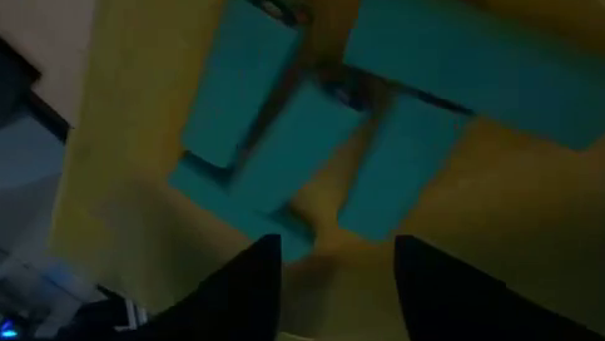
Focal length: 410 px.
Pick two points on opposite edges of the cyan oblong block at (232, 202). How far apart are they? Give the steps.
True size ≈ 7.1 cm
Opposite edges: (176, 166), (309, 252)
Apparent size = √((309 − 176)² + (252 − 166)²) = 158 px
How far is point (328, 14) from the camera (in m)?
0.12
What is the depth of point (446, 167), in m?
0.15
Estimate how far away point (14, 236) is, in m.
2.47
